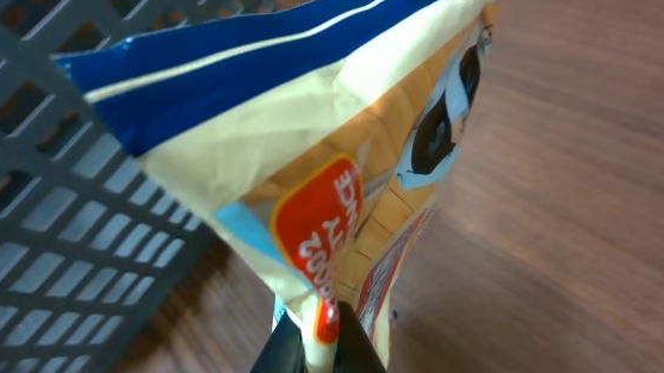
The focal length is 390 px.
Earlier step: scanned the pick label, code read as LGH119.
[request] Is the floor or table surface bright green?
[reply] No, it's brown.
[request] I'd like to know which is nearer the camera: the point at <582, 217> or the basket @ <36, 222>. Answer in JSON.
[reply] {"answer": "basket @ <36, 222>"}
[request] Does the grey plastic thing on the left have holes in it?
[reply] Yes, rows of them.
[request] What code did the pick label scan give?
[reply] LGH119
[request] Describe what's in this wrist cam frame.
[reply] A dark gripper is holding a crinkled packet with blue, cream and orange-red print over a brown wood-look surface, next to a grey perforated plastic container.
